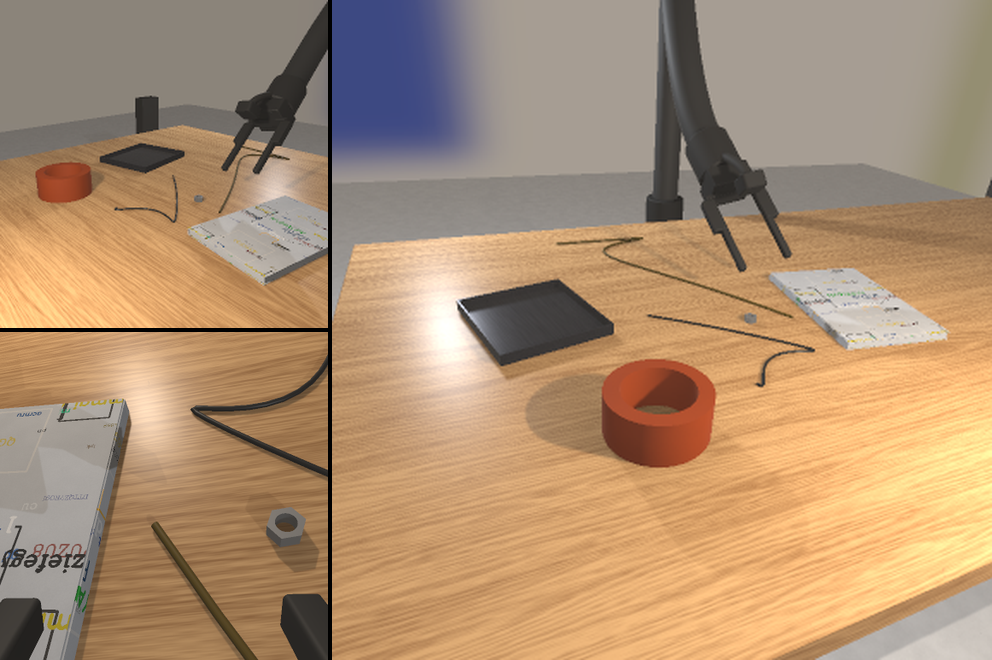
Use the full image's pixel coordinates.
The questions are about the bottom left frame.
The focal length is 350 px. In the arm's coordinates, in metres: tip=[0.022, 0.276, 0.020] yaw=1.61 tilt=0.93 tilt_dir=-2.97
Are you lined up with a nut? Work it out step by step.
Nut: at (287, 518)
Going straight down, the gripper lands at: (189, 658)
Offset right in the picture ~ 0.052 m
Offset up in the picture ~ 0.060 m
Picture right, in the arm's axes = (cos(yaw), sin(yaw)) = (cos(1.61), sin(1.61)) = (-0.039, 0.999)
Picture up, in the arm's axes = (-sin(yaw), cos(yaw)) = (-0.999, -0.039)
Move = offset right * picture right + offset up * picture up = 0.052 * (-0.039, 0.999) + 0.060 * (-0.999, -0.039) = (-0.062, 0.050) m
New position = tip + move = (0.022, 0.276) + (-0.062, 0.050) = (-0.040, 0.326) m
Length of the move = sqrt((-0.062)**2 + 0.050**2) = 0.080 m
Lined up (within 0.02 m)? 0.080 >= 0.02, so no
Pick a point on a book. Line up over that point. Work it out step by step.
Book: at (30, 513)
Going straight down, the gripper lands at: (189, 658)
Offset right in the picture ~ -0.081 m
Offset up in the picture ~ 0.076 m
Picture right, in the arm's axes = (cos(yaw), sin(yaw)) = (cos(1.61), sin(1.61)) = (-0.039, 0.999)
Picture up, in the arm's axes = (-sin(yaw), cos(yaw)) = (-0.999, -0.039)
Move = offset right * picture right + offset up * picture up = -0.081 * (-0.039, 0.999) + 0.076 * (-0.999, -0.039) = (-0.073, -0.084) m
New position = tip + move = (0.022, 0.276) + (-0.073, -0.084) = (-0.051, 0.192) m
Length of the move = sqrt((-0.073)**2 + (-0.084)**2) = 0.111 m
Lined up before moving (within 0.02 m)? 0.111 >= 0.02, so no
